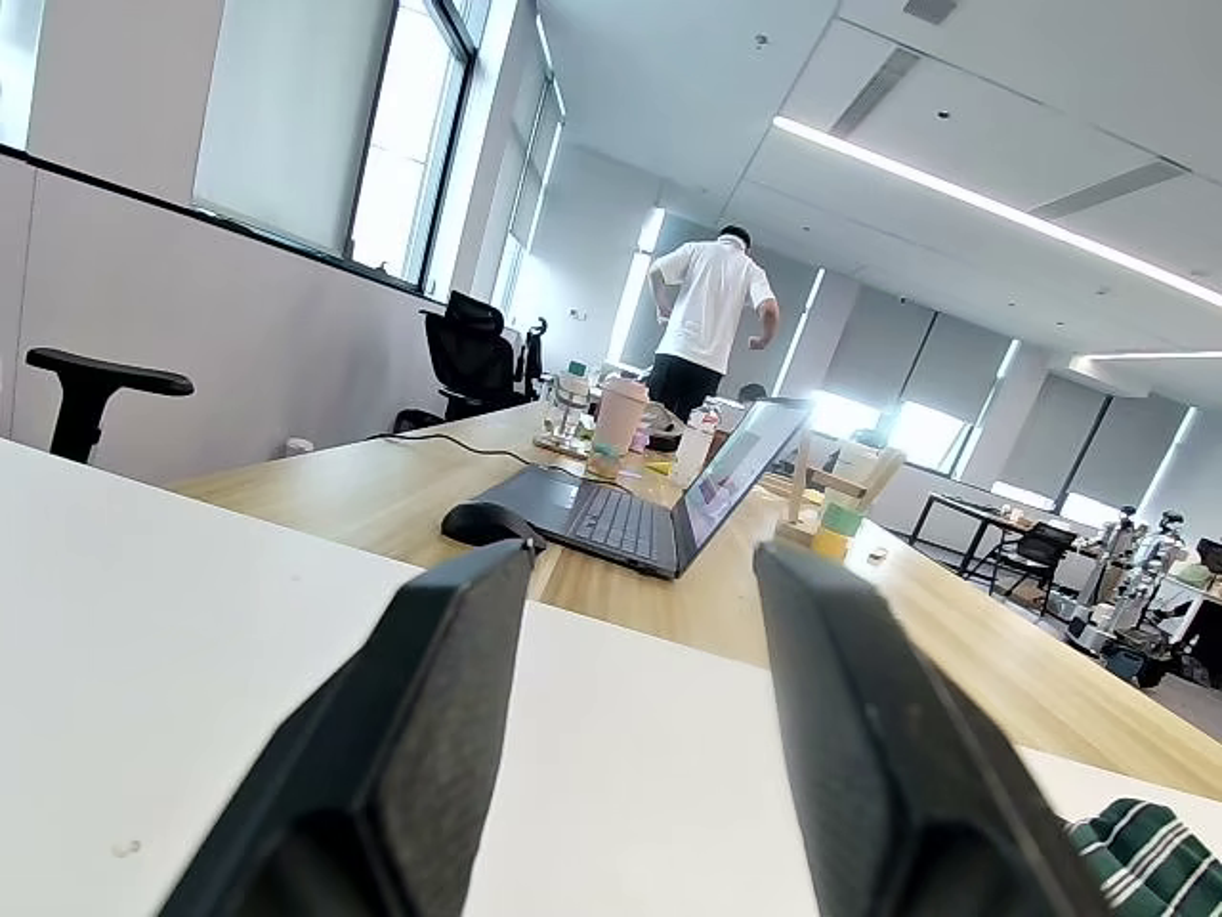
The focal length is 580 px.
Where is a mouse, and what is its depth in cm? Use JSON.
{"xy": [472, 524], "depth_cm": 49.8}
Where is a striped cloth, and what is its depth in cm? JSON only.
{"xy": [1148, 860], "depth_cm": 27.2}
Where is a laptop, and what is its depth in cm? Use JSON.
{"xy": [604, 526], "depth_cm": 63.9}
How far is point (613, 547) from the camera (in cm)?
57.5
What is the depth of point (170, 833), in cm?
18.3
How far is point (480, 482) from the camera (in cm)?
66.0
